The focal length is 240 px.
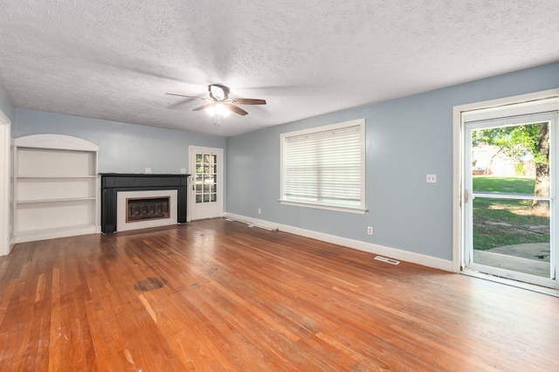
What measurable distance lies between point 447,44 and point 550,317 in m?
2.55

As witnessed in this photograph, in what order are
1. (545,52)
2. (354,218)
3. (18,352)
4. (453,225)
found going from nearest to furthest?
(18,352) → (545,52) → (453,225) → (354,218)

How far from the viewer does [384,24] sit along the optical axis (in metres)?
1.88

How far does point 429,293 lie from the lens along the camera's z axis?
251 centimetres

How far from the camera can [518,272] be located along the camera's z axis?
9.42ft

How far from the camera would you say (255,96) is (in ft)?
11.6

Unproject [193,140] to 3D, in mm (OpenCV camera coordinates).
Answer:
(-2346, -1250, 6543)

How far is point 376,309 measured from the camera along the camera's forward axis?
2203mm

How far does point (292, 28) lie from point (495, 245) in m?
3.87

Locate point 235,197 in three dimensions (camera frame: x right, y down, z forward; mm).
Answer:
(-1266, 338, 6887)

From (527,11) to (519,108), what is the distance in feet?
4.85

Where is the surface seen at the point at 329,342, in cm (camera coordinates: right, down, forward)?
(37, 115, 175)

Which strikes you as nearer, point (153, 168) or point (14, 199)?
point (14, 199)

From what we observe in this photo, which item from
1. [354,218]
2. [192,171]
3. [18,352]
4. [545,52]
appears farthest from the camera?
[192,171]

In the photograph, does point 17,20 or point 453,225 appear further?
point 453,225

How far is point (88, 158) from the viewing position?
203 inches

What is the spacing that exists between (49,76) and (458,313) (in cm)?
509

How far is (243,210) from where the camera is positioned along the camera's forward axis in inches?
260

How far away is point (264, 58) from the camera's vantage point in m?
2.43

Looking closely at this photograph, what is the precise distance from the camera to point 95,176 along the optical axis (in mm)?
5012

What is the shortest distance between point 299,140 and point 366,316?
146 inches

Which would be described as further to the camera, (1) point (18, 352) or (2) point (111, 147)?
(2) point (111, 147)

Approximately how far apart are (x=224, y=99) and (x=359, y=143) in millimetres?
2323
